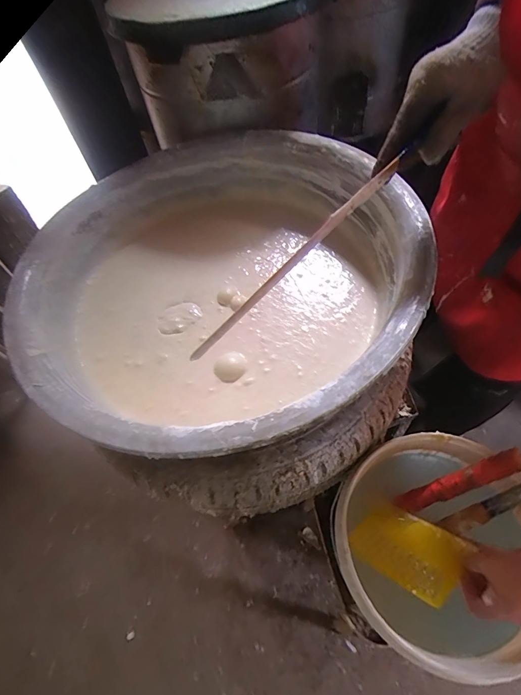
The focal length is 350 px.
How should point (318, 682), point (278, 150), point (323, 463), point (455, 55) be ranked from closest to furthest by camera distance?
1. point (455, 55)
2. point (323, 463)
3. point (278, 150)
4. point (318, 682)

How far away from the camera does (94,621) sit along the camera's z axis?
36.28 inches

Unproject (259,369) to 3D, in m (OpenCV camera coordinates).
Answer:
(-0.001, 0.031, 0.504)

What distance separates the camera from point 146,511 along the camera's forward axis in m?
1.054

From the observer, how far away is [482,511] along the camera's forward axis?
49.6cm

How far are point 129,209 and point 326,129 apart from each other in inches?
26.53

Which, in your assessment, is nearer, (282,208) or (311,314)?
(311,314)

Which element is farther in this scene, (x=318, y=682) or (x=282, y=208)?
(x=318, y=682)

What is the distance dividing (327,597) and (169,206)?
1.000 metres

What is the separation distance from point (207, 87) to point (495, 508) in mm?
810

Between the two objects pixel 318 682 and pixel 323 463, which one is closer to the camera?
pixel 323 463

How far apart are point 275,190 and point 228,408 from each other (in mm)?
445

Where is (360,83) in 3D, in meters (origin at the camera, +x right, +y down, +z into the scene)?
(0.285, -0.754, 1.001)

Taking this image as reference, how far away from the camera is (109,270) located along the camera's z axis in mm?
646

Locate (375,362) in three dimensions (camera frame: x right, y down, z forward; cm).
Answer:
(11.5, 1.5, 35.4)

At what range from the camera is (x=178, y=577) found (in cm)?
100.1

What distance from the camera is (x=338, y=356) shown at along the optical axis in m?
0.499

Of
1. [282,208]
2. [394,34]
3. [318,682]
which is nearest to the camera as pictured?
[282,208]

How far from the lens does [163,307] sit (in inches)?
22.87

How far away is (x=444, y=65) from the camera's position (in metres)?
0.333

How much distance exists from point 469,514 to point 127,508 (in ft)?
2.962

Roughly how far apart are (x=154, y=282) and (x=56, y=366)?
24.5 cm

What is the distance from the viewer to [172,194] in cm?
69.3
